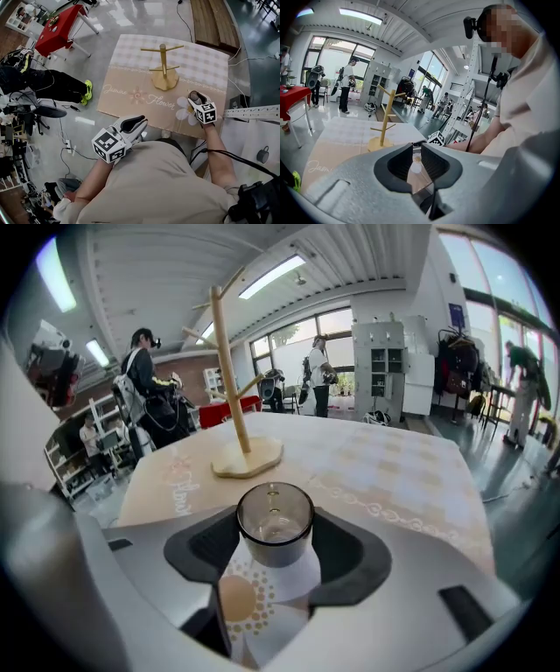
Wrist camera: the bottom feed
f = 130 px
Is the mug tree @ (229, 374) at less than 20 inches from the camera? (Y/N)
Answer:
Y
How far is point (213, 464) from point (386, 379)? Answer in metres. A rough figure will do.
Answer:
I get 2.80 metres.
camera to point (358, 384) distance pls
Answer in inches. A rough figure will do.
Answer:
86 inches, roughly.
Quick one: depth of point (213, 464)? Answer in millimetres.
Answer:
The camera is 245 millimetres from point (213, 464).
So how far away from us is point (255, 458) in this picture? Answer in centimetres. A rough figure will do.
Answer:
It's roughly 24 centimetres from the lens.
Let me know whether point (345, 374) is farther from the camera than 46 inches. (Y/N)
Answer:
Y
